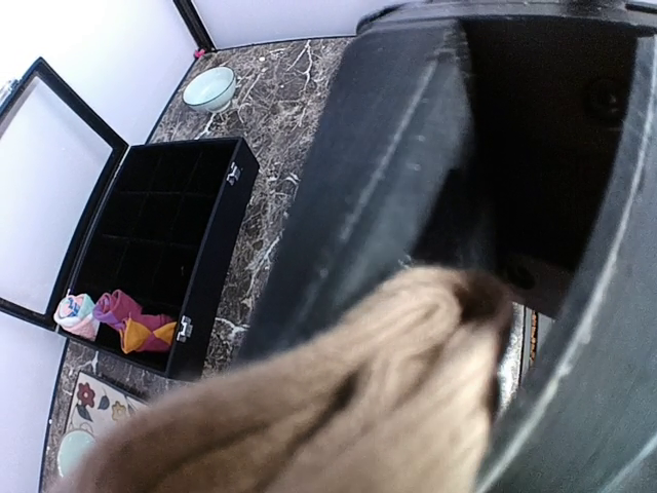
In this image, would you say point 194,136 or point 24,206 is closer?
point 24,206

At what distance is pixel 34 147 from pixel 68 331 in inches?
11.49

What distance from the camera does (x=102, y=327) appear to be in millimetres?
445

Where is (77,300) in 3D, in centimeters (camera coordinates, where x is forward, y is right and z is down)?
(42.8, -35.5, 7.7)

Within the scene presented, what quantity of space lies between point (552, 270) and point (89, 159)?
0.67 m

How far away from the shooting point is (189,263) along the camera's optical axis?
19.07 inches

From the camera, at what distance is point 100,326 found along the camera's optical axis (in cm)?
44.3

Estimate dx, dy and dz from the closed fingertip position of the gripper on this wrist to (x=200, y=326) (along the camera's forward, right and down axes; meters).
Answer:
(0.340, -0.157, 0.047)

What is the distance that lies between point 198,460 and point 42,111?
24.30 inches

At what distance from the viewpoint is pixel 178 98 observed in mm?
716

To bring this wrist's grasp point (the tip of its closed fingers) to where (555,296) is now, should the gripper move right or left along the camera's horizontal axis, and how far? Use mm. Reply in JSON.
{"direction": "right", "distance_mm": 50}

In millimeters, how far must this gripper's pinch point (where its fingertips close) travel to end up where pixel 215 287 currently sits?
398

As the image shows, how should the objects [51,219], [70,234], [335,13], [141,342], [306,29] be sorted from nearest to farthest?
[141,342], [51,219], [70,234], [335,13], [306,29]

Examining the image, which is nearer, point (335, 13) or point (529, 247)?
point (529, 247)

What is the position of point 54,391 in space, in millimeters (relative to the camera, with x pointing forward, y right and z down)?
(493, -499, 270)

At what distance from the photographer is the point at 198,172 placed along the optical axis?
528 mm

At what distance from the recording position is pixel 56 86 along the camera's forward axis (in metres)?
0.40

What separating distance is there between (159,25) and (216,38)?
0.647 ft

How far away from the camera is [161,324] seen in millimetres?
423

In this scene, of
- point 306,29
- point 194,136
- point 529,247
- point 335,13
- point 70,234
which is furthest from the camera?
point 306,29

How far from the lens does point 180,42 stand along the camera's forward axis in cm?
73.6

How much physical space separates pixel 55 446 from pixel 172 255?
42.9 centimetres

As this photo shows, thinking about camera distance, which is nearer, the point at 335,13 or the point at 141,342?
the point at 141,342

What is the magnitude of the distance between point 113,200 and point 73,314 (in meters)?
0.21

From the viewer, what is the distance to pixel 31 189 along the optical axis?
421mm

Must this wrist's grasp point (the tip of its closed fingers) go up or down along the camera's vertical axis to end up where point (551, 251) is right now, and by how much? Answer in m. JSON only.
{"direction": "up", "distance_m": 0.053}

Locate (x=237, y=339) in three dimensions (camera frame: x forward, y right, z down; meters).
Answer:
(0.452, -0.110, 0.122)
